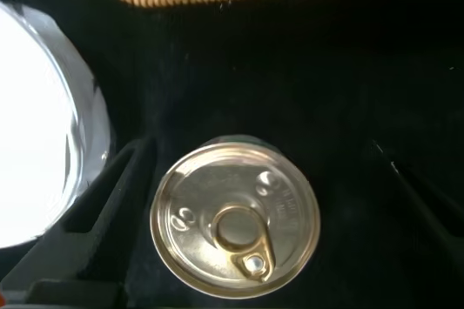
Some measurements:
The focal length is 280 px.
Ignore everything else; how wide is the small tin located at (236,220) (centimeters)? A rough figure will do. Answer: 7
Distance of the small tin located at (236,220) from the lens (centimeters)? A rough figure will do. Answer: 11
